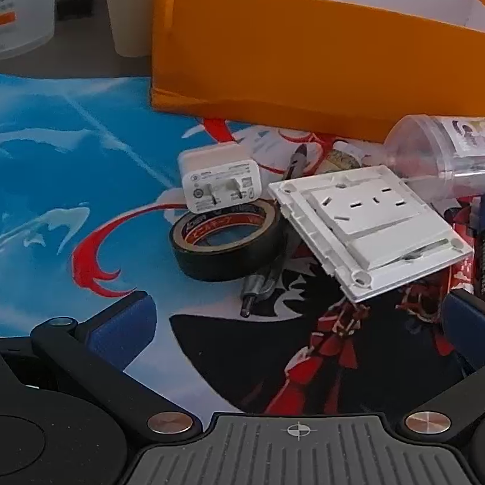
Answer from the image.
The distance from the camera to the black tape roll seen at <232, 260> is 19.6 cm.
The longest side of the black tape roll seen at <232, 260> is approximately 5.3 cm.
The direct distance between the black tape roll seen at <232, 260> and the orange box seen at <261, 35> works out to 15.7 cm.
